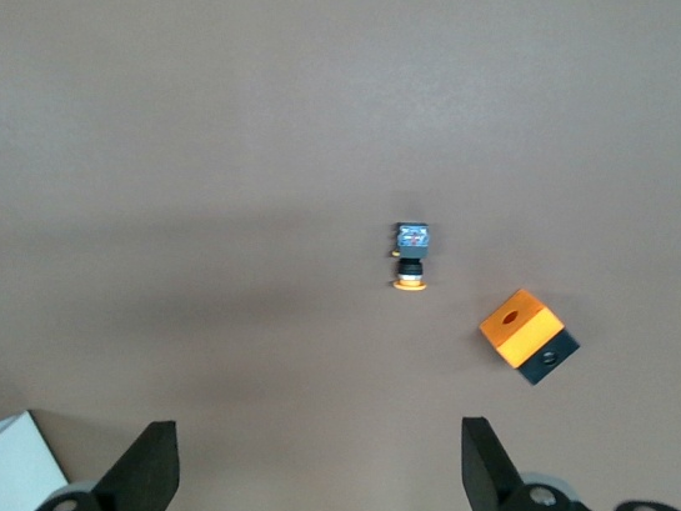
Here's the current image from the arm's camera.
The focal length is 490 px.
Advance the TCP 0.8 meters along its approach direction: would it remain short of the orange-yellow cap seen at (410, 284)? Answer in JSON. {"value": false}
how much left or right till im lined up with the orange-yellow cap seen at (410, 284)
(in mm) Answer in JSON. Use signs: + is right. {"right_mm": 83}
